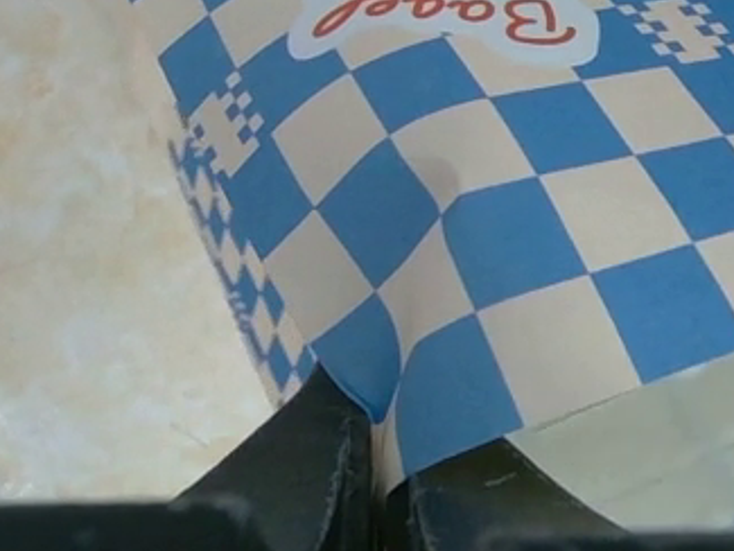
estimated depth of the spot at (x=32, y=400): 41.3 cm
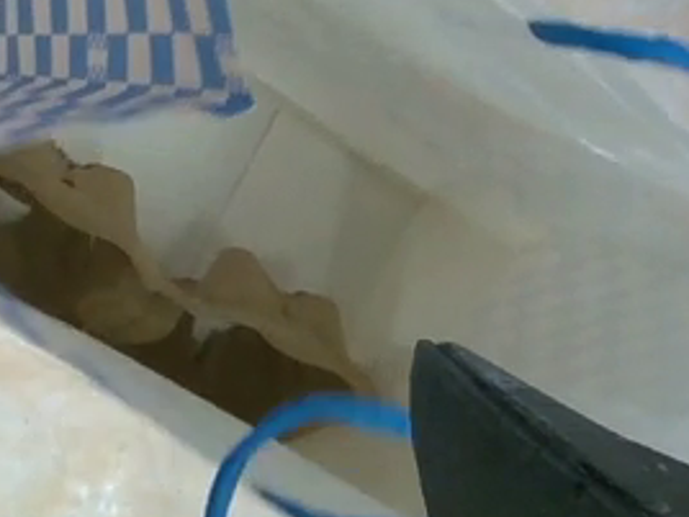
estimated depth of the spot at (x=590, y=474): 10.4 cm
